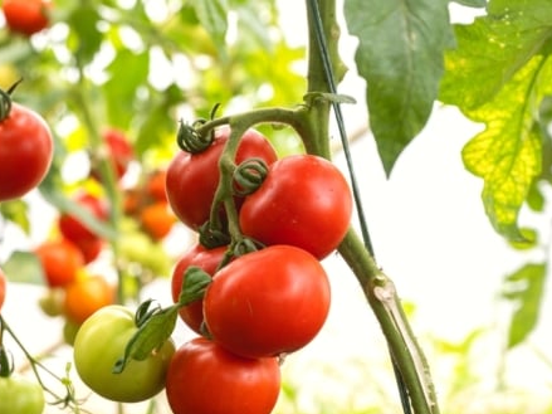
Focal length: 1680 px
Operator: How wide is the yellow-green tomato at [112, 349] where the fingers would close on it? A rough figure will do.
Robot: 6 cm
Operator: Is the red tomato at [267, 302]'s width under 5 cm? Reply YES or NO.
Robot: NO
Operator: Please give distance of the red tomato at [267, 302] from the yellow-green tomato at [112, 349]. A rough figure will do.
Robot: 12 cm
